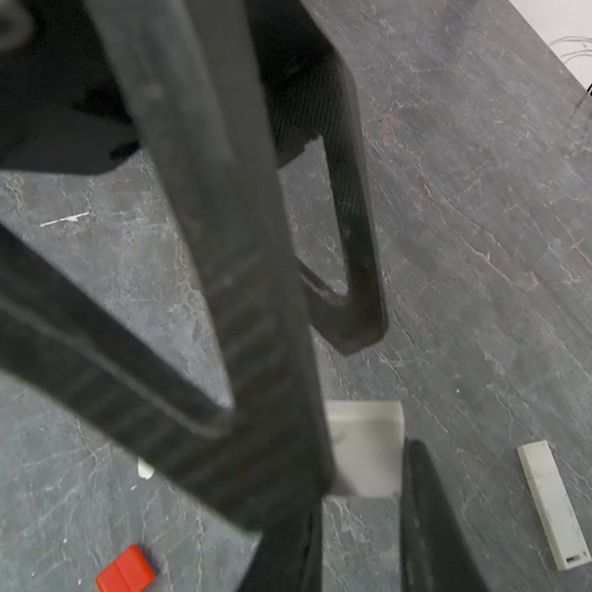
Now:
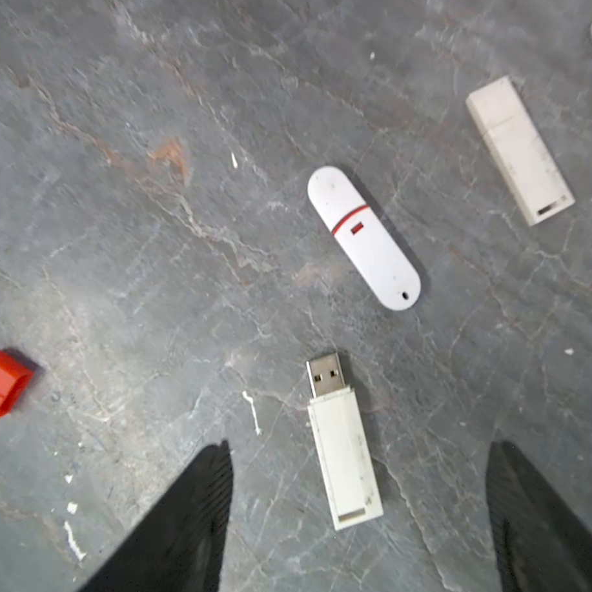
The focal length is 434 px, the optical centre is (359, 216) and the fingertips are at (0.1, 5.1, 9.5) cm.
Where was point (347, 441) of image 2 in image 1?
out of view
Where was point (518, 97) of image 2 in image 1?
[553, 459]
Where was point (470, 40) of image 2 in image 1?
[521, 403]
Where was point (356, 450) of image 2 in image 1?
out of view
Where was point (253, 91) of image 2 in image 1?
[376, 388]
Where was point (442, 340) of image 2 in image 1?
out of view
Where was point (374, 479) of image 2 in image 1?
out of view
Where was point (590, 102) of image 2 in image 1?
out of view
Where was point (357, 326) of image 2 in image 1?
out of view
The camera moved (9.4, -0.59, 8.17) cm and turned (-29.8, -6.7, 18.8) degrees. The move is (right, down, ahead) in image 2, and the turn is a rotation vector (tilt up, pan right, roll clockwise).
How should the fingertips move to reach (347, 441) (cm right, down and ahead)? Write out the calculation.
Same point in image 1: out of view, so can't triangulate
Estimated depth ≈ 15.5 cm
Right of the camera ≈ -0.4 cm
Down from the camera ≈ 7.5 cm
From the fingertips = (right, down, depth) - fingertips = (-0.4, 7.5, 15.5) - (0.1, 5.1, 9.5) = (-0.5, 2.4, 6.0) cm
Is that point where the fingertips would close? no
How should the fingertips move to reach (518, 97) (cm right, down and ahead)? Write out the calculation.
Same point in image 1: (553, 459)
Lens distortion: small
Corrected for the turn = (553, 459) rotated by (29.8, 6.7, -18.8) degrees = (625, 144)
Parallax in x = 625 - 518 = 107 px
Pixels from centre = 625 - 359 = 266 px
Depth = (focal length × move right - pixels from centre × move ahead) / parallax = (434 × 9.4 - 266 × 8.17) / 107 = (4079.6 - 2173.22) / 107 = 1906.38 / 107 = 17.8 cm
Right of the camera ≈ 6.5 cm
Down from the camera ≈ -4.6 cm
From the fingertips = (right, down, depth) - fingertips = (6.5, -4.6, 17.8) - (0.1, 5.1, 9.5) = (6.4, -9.7, 8.3) cm
Is that point where the fingertips would close? no
